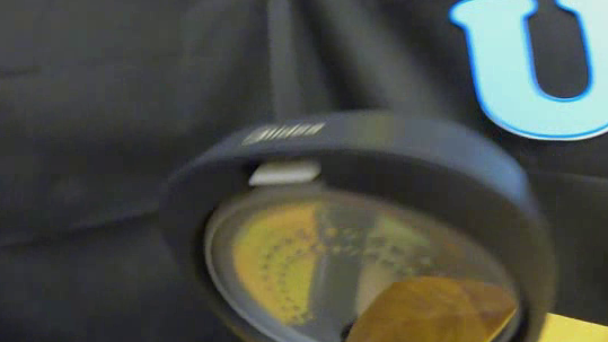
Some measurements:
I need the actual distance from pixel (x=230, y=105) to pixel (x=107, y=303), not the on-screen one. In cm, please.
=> My estimate is 68.4 cm.
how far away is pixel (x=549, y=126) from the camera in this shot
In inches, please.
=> About 19.3 in from the camera.
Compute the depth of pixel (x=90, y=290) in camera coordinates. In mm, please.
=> Depth: 813 mm.
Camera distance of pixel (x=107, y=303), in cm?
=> Maybe 83.6 cm.
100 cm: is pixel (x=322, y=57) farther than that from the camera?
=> Nope.
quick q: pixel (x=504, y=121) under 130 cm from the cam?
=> Yep.
